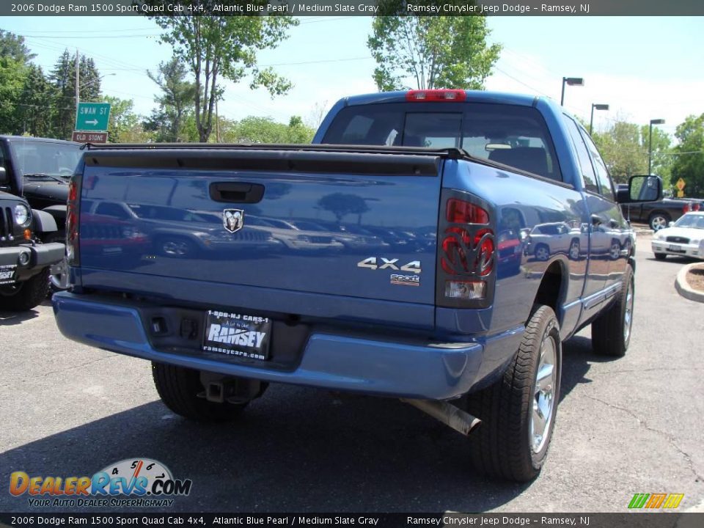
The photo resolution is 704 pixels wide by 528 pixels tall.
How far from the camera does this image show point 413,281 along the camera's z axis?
8.51 ft

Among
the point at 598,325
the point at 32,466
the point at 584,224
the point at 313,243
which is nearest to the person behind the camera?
the point at 313,243

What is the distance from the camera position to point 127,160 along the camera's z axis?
3.14 m

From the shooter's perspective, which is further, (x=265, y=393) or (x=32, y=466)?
(x=265, y=393)

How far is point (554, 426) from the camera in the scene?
3678 mm

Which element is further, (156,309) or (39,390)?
(39,390)

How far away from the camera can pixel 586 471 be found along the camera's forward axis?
3.55m

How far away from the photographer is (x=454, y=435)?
403cm

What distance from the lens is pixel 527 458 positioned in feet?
10.5

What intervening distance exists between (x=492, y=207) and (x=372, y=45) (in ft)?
68.3

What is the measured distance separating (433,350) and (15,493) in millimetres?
2157

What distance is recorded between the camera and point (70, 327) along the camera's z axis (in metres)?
3.22

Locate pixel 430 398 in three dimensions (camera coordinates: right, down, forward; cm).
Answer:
(31, 53, 257)

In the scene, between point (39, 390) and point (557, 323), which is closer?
point (557, 323)

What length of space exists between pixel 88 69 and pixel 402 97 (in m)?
79.9

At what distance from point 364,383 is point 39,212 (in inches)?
256

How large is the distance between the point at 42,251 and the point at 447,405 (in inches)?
216

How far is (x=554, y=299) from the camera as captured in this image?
3809 mm

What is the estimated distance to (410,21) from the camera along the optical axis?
71.0 feet

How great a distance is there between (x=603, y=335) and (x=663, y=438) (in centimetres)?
206

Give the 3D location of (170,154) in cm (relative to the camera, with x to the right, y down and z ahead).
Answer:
(-85, -51, 304)

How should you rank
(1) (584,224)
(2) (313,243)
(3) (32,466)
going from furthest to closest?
(1) (584,224)
(3) (32,466)
(2) (313,243)

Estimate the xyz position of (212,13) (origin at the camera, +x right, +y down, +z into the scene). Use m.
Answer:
(-4.01, -7.19, 18.62)
